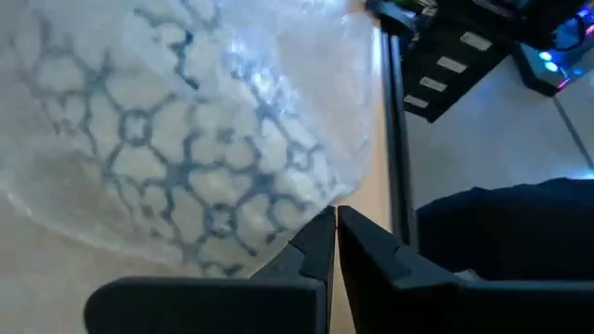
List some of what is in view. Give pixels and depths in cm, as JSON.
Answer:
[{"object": "bubble wrap", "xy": [311, 200], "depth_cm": 10.3}]

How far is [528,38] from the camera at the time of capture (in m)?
0.381

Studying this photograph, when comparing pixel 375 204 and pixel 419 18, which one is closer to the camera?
pixel 375 204

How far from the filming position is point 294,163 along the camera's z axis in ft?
0.339

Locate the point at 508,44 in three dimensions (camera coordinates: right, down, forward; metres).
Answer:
(0.276, -0.167, 0.394)

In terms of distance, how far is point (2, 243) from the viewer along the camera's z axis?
0.127 meters

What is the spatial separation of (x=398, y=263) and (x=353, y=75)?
0.206m

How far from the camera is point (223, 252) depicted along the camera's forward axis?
107mm

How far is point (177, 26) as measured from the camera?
3.77 inches

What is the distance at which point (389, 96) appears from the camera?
255mm

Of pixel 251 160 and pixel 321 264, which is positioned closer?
pixel 321 264

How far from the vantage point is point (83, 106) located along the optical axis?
0.323 ft

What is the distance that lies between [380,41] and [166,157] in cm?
26.2

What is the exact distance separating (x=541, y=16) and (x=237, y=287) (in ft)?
1.647

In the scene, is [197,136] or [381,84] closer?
[197,136]

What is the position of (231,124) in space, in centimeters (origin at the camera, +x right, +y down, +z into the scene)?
(-2.2, -1.5, 9.6)

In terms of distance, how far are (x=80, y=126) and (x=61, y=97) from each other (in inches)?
0.45

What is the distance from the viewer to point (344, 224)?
0.088 m
